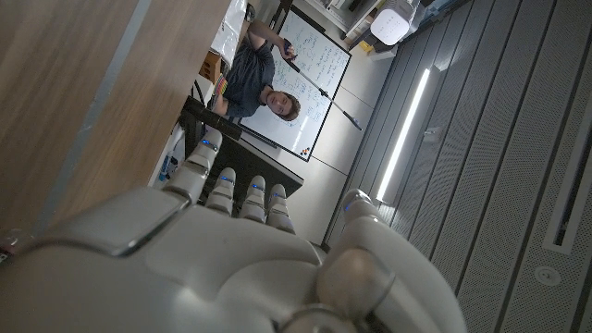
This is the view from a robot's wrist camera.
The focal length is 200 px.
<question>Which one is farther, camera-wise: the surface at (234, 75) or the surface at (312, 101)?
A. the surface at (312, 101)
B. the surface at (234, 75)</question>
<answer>A. the surface at (312, 101)</answer>
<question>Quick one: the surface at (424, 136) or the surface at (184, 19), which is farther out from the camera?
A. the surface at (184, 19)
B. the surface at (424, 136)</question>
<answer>B. the surface at (424, 136)</answer>
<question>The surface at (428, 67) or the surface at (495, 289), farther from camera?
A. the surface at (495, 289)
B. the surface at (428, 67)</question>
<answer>B. the surface at (428, 67)</answer>
